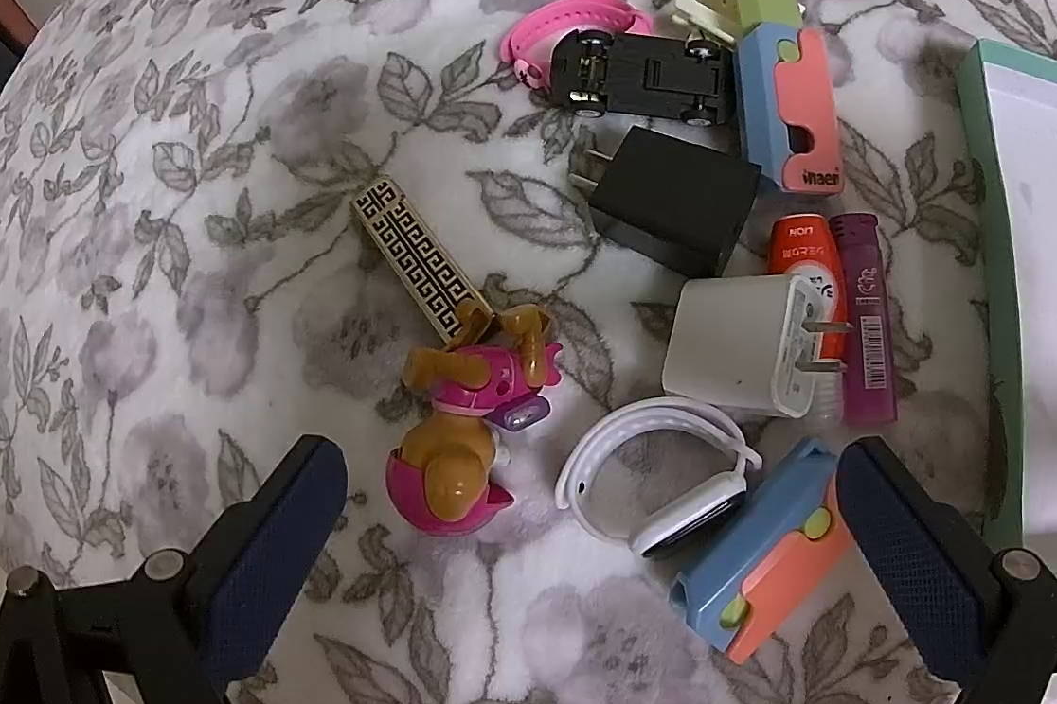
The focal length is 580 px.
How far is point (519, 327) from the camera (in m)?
0.185
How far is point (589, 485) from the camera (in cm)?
18.8
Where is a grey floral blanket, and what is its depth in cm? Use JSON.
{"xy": [151, 296], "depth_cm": 23.3}
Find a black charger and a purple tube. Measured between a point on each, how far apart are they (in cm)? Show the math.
Black charger: pixel (666, 199), depth ≈ 19.7 cm
Purple tube: pixel (871, 360), depth ≈ 18.7 cm
Difference in the image plane ≈ 9.3 cm
Depth difference = 19.7 - 18.7 = 1.0 cm
Straight-line distance = √(difference in the image plane² + depth difference²) = √(9.3² + 1.0²) = 9.4 cm
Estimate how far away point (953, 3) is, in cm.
25.9
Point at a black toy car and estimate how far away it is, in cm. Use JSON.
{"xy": [629, 75], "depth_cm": 22.1}
